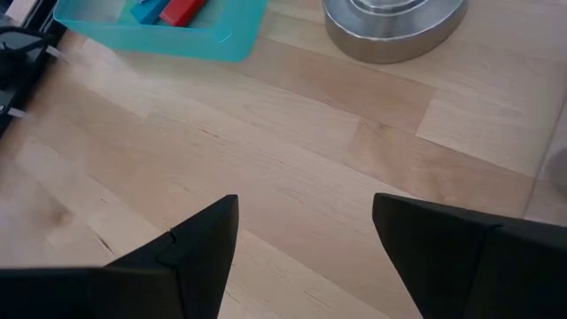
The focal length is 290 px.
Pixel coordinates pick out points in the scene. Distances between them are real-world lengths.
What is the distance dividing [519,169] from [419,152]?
69 mm

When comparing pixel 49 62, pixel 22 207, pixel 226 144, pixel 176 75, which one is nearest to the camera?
pixel 226 144

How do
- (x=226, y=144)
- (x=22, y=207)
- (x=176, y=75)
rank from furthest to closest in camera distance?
(x=22, y=207) > (x=176, y=75) > (x=226, y=144)

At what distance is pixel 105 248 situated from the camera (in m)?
0.322

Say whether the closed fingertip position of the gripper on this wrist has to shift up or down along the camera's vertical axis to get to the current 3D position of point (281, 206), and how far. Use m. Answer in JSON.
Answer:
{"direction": "down", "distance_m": 0.026}

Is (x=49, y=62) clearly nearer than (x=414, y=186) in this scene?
No

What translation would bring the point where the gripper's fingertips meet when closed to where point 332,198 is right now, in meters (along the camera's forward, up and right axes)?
(0.144, -0.016, 0.034)

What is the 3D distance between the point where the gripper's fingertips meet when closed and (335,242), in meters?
0.149

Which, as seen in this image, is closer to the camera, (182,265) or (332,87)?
(182,265)

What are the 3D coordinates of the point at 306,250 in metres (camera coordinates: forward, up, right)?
(0.250, -0.080, 0.021)

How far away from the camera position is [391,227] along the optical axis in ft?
0.304

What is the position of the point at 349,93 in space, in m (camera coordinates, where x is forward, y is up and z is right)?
(0.272, 0.061, 0.064)

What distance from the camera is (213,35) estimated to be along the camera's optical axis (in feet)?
0.898

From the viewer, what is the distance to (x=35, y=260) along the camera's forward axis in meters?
0.353

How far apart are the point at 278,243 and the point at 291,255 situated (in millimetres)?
16

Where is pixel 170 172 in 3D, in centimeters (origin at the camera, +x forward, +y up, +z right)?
(31.9, -1.5, -12.4)

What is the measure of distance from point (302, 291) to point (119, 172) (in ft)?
0.832

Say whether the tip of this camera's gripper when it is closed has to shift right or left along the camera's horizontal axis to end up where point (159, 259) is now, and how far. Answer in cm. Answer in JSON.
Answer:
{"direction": "left", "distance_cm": 3.6}

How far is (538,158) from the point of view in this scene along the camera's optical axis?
0.211m

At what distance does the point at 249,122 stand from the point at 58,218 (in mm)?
276

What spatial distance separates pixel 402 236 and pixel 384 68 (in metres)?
0.218

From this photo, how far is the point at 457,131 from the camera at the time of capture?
9.19 inches

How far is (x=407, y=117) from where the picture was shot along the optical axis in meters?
0.249

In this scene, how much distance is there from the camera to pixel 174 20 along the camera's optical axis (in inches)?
13.81

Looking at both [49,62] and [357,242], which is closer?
[357,242]

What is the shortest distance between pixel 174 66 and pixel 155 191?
15.5 centimetres

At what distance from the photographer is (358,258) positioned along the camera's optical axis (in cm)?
23.5
